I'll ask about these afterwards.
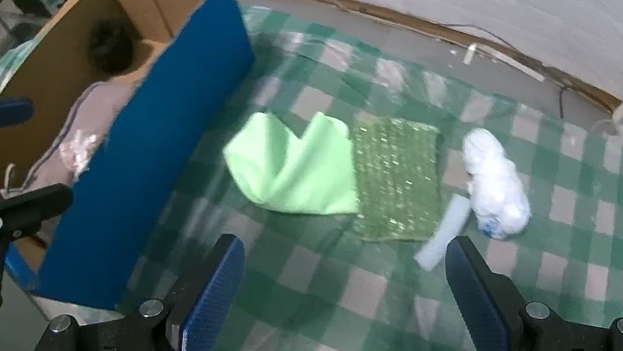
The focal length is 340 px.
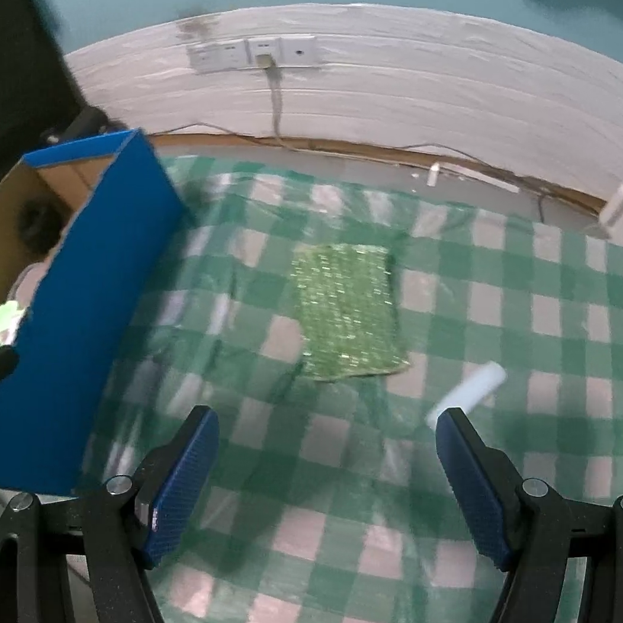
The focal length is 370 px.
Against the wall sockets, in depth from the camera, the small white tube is closer.
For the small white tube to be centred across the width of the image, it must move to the left.
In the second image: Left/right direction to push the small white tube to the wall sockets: left.
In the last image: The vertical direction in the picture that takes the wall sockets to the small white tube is down.
